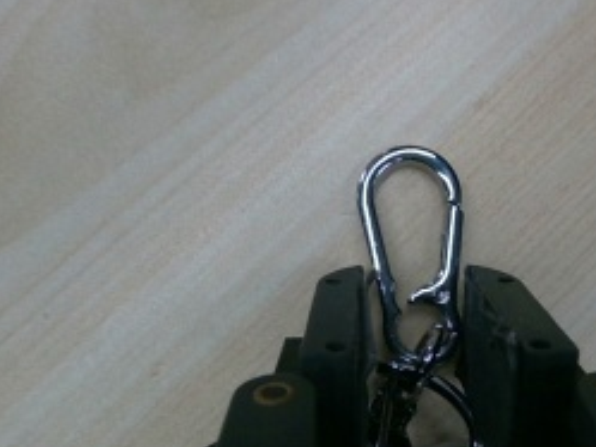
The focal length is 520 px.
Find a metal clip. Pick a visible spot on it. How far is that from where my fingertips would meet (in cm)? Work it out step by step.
Where the fingertips would meet: pixel (417, 307), depth ≈ 11.4 cm
Metal clip: pixel (439, 295), depth ≈ 9.4 cm
Ahead = object depth − fingertip depth = 9.4 − 11.4 = -2.0 cm
Right of the fingertips ≈ 0.2 cm
Down from the fingertips ≈ -0.3 cm
Total distance = √(ahead² + right² + down²) = √((-2.0)² + 0.2² + (-0.3)²) = 2.0 cm
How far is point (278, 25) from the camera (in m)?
0.112
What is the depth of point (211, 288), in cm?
11.2
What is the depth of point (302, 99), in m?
0.112
